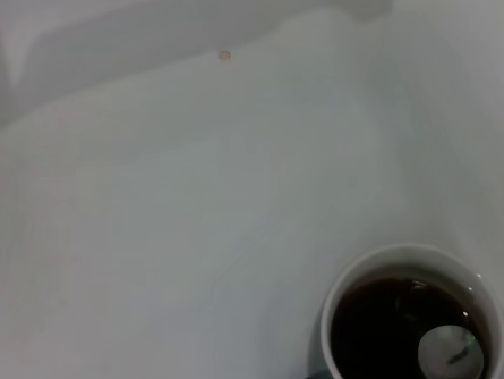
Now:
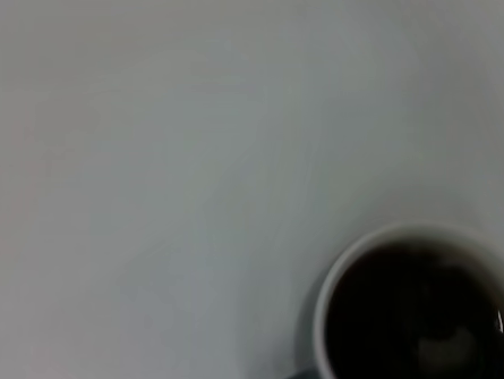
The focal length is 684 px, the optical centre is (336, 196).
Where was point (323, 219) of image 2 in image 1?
[328, 266]
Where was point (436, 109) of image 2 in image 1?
[417, 171]
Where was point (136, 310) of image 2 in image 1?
[175, 349]
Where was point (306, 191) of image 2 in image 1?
[312, 243]
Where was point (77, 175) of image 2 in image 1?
[124, 242]
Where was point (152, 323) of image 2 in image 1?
[189, 360]
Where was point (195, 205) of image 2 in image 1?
[221, 261]
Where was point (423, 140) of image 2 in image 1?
[407, 196]
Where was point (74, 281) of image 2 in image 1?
[123, 328]
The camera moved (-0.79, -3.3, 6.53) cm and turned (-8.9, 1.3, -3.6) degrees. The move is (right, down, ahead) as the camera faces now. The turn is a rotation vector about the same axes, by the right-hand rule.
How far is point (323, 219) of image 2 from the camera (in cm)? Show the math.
Same point in image 1: (328, 266)
Lens distortion: small
Corrected for the turn = (328, 266) rotated by (8.9, -1.3, 3.6) degrees = (311, 158)
Parallax in y = 158 - 219 = -61 px
Pixels from centre = 158 - 196 = -38 px
Depth = (focal length * move down - pixels from centre * move ahead) / parallax = (684 * (-3.3) - (-38) * 6.53) / (-61) = (-2257.2 - (-248.14)) / (-61) = -2009.06 / (-61) = 32.9 cm
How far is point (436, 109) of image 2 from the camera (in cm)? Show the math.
Same point in image 1: (417, 171)
Lens distortion: small
Corrected for the turn = (417, 171) rotated by (8.9, -1.3, 3.6) degrees = (407, 68)
Parallax in y = 68 - 109 = -41 px
Pixels from centre = 68 - 196 = -128 px
Depth = (focal length * move down - pixels from centre * move ahead) / parallax = (684 * (-3.3) - (-128) * 6.53) / (-41) = (-2257.2 - (-835.84)) / (-41) = -1421.36 / (-41) = 34.7 cm
